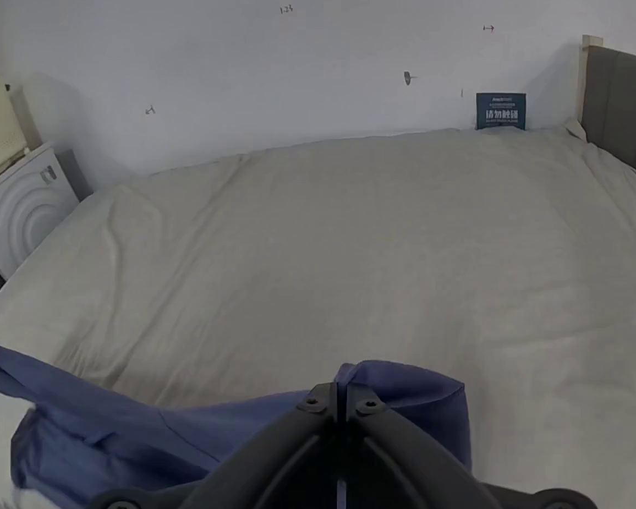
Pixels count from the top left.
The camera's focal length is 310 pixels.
Is the spot at (472, 264) less than 72 centimetres out from the lens? Answer: Yes.
How far into the scene is the spot at (159, 329), counting from the camera? In centimetres, please. Answer: 46.1 centimetres.
Of the spot at (465, 372) and the spot at (349, 270), which sits deeper in the scene? Answer: The spot at (349, 270).
Can you tell if the spot at (587, 330) is more than 20 centimetres away from the camera? Answer: Yes.
What's the camera's distance to the spot at (239, 74)? In centimetres, please. Answer: 94.5 centimetres.
distance camera the spot at (532, 362)
In centimetres, please. Answer: 28.5 centimetres.
Distance, the spot at (587, 330) to the spot at (532, 362)? In centimetres, please. Answer: 9.5 centimetres.
